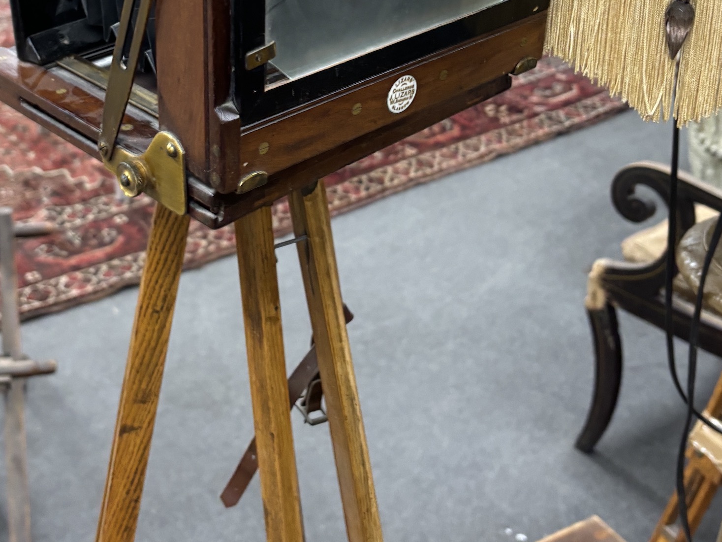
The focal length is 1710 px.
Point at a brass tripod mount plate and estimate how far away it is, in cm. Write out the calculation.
Position in the image: (153, 172)
Endpoints: (113, 152), (187, 188)
Span in pixels = sqrt((187 - 113)^2 + (188 - 152)^2) = 82 px
Real span: about 4.1 cm
Distance = focal length * real span / span in pixels = 1710 * 4.1 / 82 = 85.5 cm
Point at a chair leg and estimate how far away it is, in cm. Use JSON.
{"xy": [15, 414], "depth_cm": 178.8}
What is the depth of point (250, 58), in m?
0.816
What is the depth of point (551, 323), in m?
2.179
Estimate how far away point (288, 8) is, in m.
0.835
